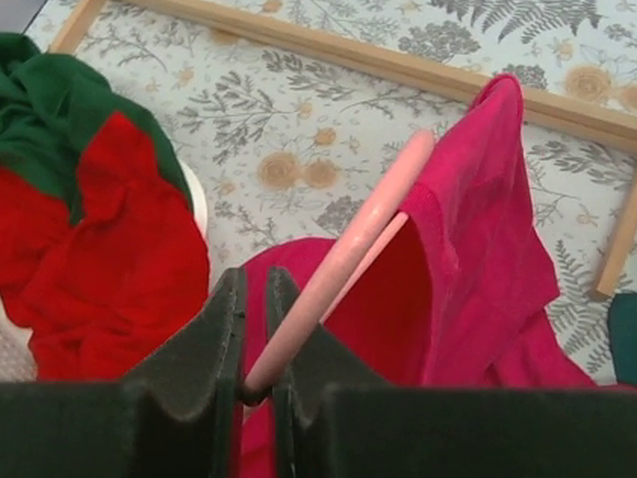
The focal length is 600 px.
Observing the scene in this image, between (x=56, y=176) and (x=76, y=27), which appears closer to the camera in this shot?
(x=56, y=176)

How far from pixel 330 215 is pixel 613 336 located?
243mm

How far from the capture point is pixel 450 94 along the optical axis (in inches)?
21.68

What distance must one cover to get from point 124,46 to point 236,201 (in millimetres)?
243

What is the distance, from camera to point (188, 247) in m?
0.446

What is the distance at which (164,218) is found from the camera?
482 mm

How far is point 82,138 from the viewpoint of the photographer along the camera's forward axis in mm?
481

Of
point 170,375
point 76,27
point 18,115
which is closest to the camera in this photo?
point 170,375

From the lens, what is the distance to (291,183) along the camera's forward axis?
1.833 ft

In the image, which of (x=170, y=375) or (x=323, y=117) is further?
(x=323, y=117)

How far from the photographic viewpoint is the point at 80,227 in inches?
19.54

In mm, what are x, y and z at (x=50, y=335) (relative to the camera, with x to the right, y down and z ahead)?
(-222, 80, 478)

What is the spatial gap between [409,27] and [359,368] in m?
0.562

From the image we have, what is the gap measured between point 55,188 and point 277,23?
26.9 centimetres

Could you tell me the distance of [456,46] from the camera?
57.8cm

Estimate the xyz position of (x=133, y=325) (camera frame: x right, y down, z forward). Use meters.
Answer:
(-0.135, 0.064, 0.429)

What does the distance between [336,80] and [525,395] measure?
1.885ft

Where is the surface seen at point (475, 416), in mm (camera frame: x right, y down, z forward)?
(9, 10, 35)

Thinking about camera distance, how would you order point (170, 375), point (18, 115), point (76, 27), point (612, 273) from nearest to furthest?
1. point (170, 375)
2. point (612, 273)
3. point (18, 115)
4. point (76, 27)

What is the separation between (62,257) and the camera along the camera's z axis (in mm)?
490

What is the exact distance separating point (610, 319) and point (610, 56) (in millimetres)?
241

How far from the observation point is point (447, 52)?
578mm

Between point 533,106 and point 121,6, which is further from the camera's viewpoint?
point 121,6
